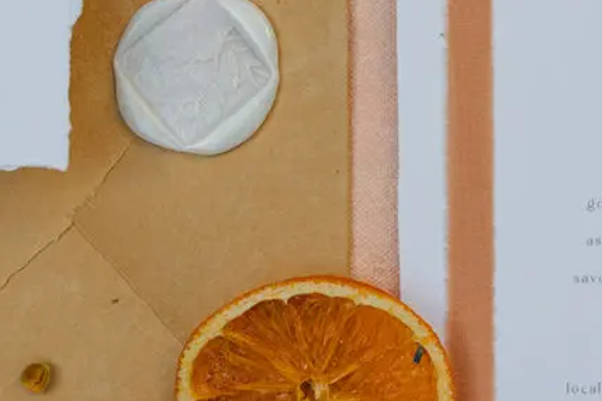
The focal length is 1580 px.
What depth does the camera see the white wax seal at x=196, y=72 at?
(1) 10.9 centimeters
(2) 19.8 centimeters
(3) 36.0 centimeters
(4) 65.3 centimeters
(3)
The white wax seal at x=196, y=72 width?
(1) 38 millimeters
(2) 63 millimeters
(1)
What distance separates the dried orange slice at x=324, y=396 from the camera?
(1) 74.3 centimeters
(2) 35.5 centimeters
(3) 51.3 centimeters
(2)
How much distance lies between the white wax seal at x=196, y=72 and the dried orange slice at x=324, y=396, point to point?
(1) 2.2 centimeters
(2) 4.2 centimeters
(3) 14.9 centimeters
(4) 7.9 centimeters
(4)
